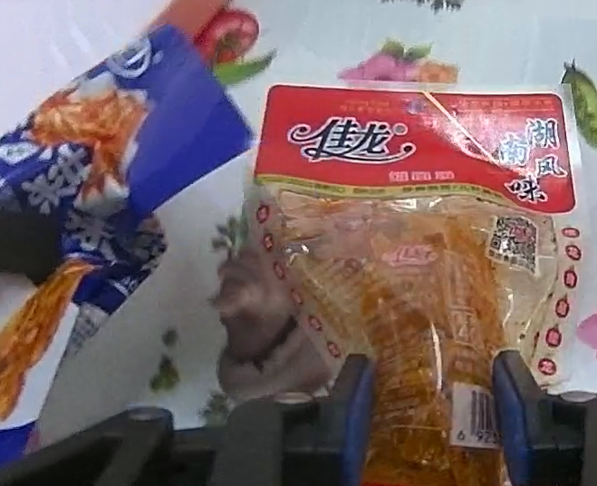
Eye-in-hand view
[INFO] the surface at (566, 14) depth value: 31.6 centimetres
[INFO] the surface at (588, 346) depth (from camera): 20.8 centimetres
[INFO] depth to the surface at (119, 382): 24.9 centimetres
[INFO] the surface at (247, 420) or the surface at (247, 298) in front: the surface at (247, 420)
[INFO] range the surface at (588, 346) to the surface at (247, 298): 12.6 centimetres
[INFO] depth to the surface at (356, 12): 35.5 centimetres
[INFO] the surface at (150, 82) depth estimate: 21.5 centimetres
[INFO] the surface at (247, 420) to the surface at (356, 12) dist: 30.6 centimetres
